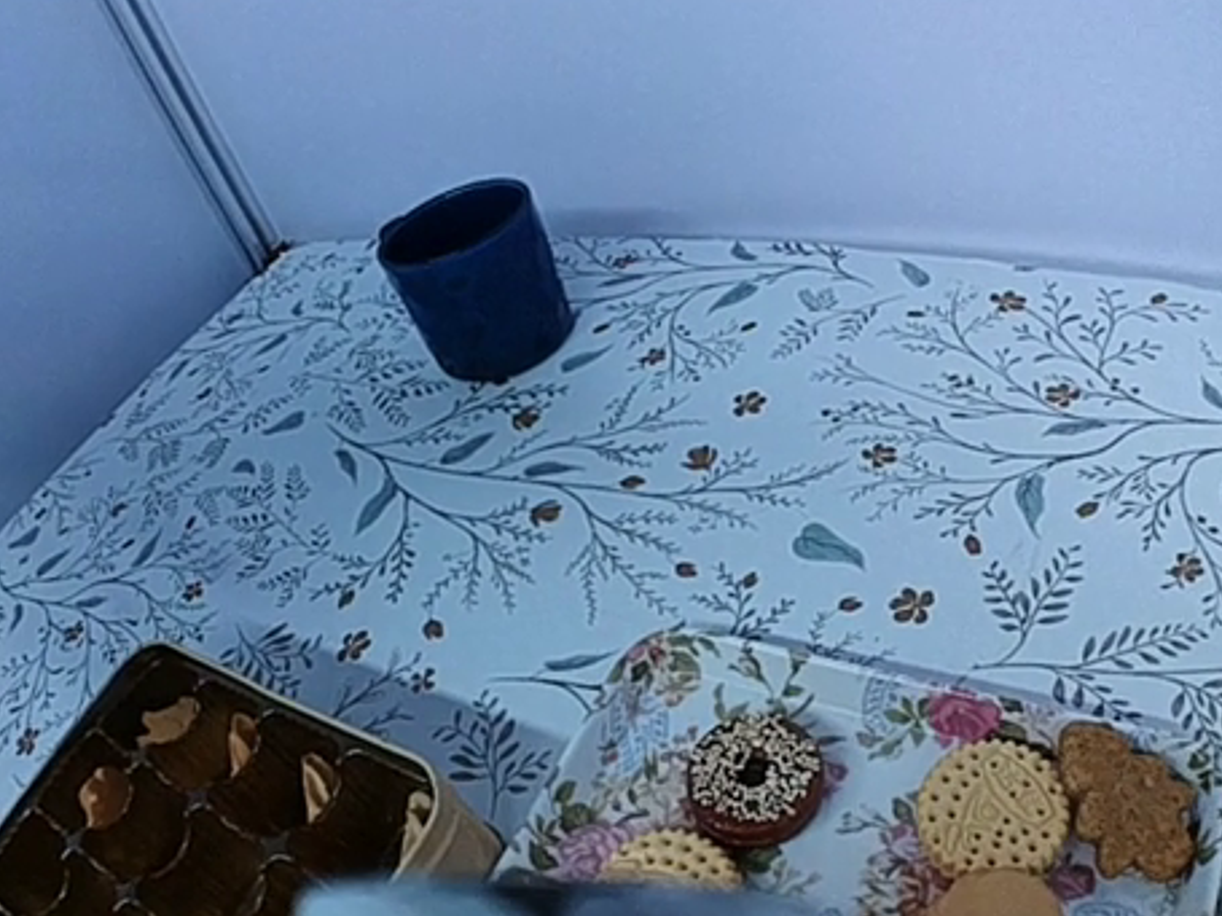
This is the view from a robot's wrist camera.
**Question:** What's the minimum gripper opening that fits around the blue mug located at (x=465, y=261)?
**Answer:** Approximately 8.3cm.

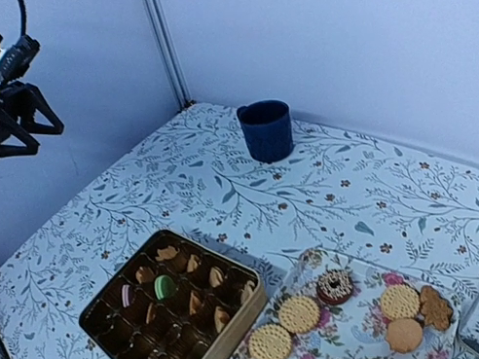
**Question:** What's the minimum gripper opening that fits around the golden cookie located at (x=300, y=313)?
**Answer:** Approximately 4.7cm.

